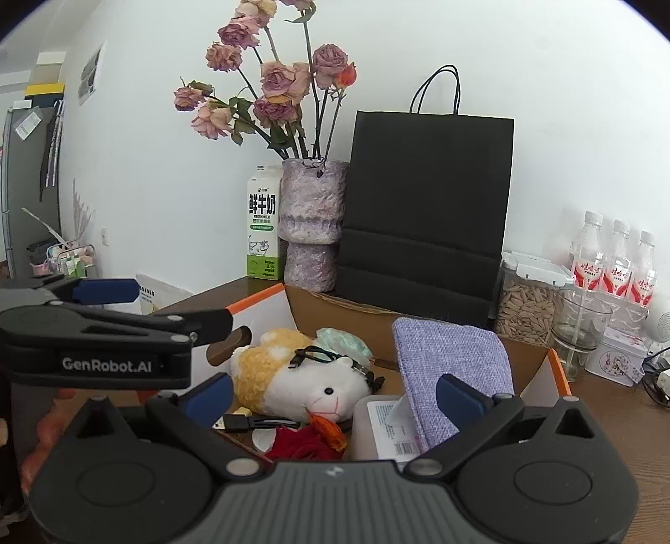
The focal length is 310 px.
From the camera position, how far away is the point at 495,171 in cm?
35.6

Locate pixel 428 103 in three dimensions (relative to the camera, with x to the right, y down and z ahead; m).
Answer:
(0.168, -0.360, 0.461)

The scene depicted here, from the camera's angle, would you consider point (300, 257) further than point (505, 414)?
Yes

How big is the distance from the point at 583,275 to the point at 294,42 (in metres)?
0.758

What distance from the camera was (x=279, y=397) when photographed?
0.235m

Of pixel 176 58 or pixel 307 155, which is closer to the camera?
pixel 307 155

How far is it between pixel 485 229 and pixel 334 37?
0.525m

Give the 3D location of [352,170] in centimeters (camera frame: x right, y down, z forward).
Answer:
(2.8, -21.2, 46.9)

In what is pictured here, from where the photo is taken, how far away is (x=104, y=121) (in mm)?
1033

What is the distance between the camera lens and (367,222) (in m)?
0.483

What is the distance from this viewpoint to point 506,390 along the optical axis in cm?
18.1

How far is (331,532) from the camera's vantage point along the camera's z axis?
0.127 feet

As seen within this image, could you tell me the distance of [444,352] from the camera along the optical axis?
197 millimetres

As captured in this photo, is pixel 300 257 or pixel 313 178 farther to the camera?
pixel 300 257

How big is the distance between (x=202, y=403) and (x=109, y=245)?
1.578m

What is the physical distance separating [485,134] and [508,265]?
187mm

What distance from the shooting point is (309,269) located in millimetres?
567

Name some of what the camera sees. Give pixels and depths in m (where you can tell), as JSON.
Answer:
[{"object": "box", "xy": [559, 377], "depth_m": 0.220}, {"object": "white labelled packet", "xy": [385, 427], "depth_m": 0.178}, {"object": "cloth", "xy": [452, 368]}, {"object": "plush", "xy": [306, 383], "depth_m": 0.234}]
